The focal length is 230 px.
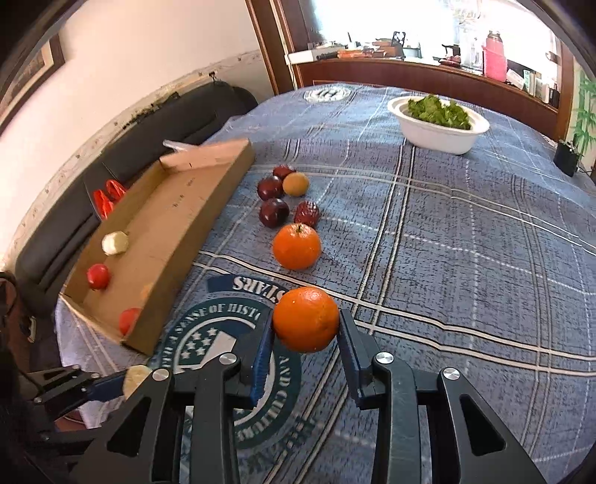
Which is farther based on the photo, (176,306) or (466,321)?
(176,306)

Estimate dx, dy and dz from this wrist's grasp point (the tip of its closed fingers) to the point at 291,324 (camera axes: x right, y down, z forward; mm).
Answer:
(-7, -6, -27)

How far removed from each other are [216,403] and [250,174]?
0.286 meters

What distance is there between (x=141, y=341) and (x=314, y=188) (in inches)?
8.84

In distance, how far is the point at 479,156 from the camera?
232 mm

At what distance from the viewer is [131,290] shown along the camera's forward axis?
198 mm

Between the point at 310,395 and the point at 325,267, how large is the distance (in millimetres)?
94

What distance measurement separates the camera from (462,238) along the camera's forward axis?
0.162 m

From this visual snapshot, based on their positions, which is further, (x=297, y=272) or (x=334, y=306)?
(x=297, y=272)

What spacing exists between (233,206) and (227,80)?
1.417m

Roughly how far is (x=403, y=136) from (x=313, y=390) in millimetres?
342

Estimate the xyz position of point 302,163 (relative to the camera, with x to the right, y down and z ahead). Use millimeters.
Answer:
(-2, -121, 282)

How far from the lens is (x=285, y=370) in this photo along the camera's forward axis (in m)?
0.132

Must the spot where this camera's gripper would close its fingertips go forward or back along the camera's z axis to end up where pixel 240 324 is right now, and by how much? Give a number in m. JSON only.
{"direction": "forward", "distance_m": 0.029}

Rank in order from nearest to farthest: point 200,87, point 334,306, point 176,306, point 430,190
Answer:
1. point 334,306
2. point 176,306
3. point 430,190
4. point 200,87

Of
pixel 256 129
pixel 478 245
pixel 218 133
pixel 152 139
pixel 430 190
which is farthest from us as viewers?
pixel 152 139

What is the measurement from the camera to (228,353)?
7.8 centimetres

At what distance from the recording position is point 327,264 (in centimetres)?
17.6

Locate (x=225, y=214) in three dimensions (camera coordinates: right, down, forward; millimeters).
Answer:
(-88, -47, 246)

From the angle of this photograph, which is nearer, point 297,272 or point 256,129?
point 297,272

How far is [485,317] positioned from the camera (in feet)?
0.389

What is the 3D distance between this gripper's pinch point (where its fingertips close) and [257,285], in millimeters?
63

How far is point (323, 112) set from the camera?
1.315 feet

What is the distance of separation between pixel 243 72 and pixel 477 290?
1.671 meters

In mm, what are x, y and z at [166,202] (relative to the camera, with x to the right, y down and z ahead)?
(-205, -81, 292)

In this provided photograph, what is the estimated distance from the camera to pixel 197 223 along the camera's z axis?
202mm

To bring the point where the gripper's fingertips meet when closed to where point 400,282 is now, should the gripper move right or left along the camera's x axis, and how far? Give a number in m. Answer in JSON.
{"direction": "right", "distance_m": 0.068}
